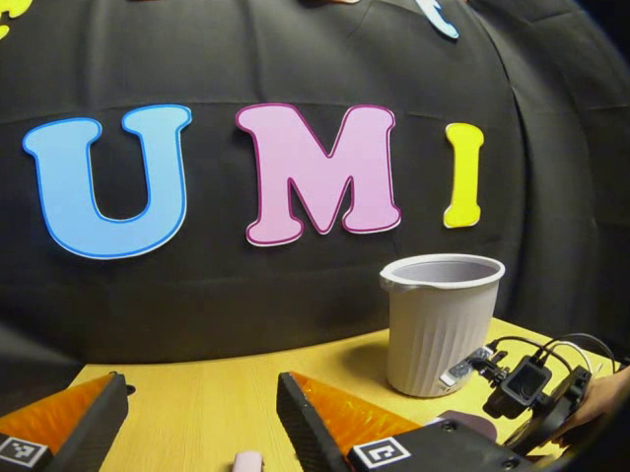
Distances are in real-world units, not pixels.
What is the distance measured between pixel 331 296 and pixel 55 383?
66.9cm

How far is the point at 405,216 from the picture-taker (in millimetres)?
754

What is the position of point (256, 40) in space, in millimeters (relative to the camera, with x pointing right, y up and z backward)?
(-80, 460, -537)

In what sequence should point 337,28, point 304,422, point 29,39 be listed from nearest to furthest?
point 304,422 → point 29,39 → point 337,28

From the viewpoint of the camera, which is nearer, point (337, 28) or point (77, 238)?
point (77, 238)

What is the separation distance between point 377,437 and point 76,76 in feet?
2.258

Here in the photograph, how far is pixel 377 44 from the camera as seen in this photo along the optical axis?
0.659 meters

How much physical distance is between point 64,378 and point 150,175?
55.0 centimetres

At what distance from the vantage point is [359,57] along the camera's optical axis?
64.3 centimetres

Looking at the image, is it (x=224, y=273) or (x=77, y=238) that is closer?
(x=77, y=238)

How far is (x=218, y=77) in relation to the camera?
1.703 ft

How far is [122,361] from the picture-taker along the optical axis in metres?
0.546

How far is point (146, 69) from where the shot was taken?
46.0 centimetres

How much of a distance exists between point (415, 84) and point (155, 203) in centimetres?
71.2

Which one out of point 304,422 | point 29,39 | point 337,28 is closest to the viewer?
point 304,422

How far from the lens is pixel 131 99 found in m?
0.458

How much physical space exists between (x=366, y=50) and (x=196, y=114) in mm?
464

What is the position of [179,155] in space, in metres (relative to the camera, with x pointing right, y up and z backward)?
(-0.234, 0.168, -0.510)

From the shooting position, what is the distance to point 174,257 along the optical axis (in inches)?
21.55

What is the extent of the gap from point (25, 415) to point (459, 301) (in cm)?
51.6

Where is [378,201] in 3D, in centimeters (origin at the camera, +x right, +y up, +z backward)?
(14.6, 8.5, -70.1)

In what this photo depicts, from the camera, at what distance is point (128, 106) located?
1.500 feet
